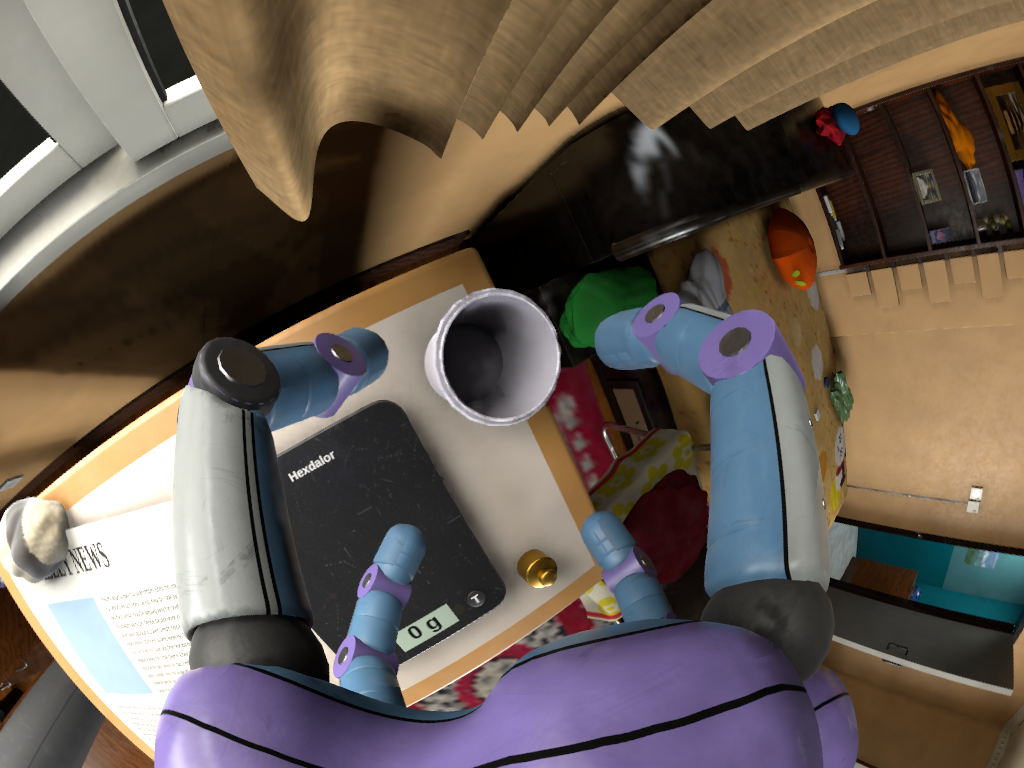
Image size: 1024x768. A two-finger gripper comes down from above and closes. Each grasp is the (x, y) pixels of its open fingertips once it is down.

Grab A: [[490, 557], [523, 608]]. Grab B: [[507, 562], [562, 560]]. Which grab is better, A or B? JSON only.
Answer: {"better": "B", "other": "misses"}

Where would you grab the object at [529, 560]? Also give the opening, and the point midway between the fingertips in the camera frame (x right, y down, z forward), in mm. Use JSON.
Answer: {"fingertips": [[515, 586], [552, 545]], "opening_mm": 54, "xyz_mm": [21, 176, 354]}

